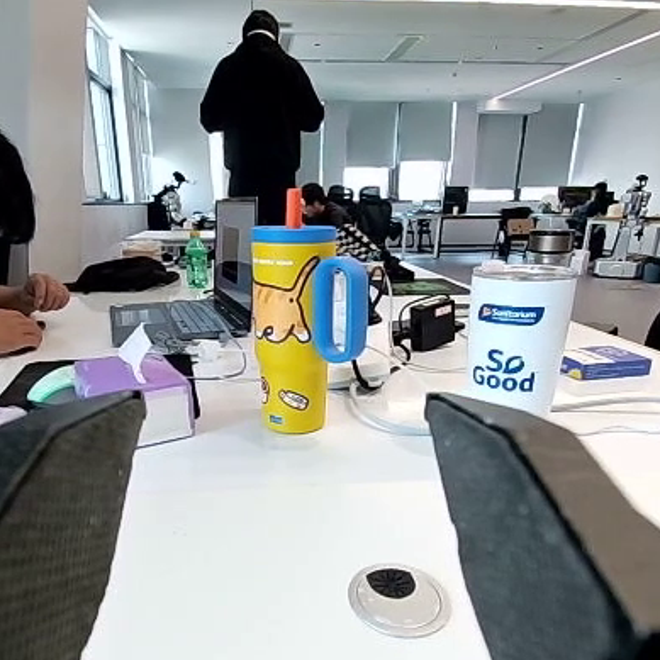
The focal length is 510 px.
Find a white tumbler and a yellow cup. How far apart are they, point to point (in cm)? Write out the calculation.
White tumbler: at (523, 301), depth ≈ 44.2 cm
Yellow cup: at (296, 265), depth ≈ 48.5 cm
Offset in the image plane ≈ 19.8 cm
Depth offset = 48.5 - 44.2 = 4.3 cm
Total distance = √(offset in the image plane² + depth offset²) = √(19.8² + 4.3²) = 20.3 cm
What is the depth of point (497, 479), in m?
0.07
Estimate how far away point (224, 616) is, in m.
0.30
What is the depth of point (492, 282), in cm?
45.4
